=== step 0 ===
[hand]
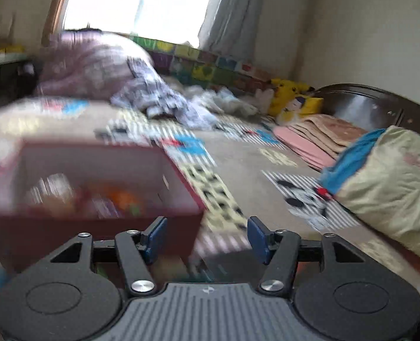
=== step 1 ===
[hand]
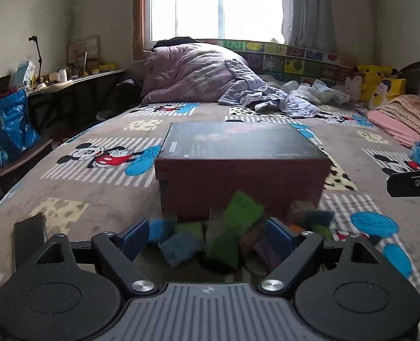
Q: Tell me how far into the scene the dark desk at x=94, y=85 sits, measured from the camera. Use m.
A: 1.762
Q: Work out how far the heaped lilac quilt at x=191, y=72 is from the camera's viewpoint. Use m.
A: 1.222
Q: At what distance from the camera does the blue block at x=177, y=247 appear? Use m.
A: 0.285
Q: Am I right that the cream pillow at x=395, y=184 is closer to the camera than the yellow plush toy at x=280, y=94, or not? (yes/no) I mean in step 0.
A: yes
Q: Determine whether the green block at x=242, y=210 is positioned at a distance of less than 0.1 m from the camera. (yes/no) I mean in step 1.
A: no
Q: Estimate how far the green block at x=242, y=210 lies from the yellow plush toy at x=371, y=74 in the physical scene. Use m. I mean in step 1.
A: 1.861
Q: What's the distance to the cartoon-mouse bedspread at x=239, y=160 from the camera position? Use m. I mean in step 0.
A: 0.736
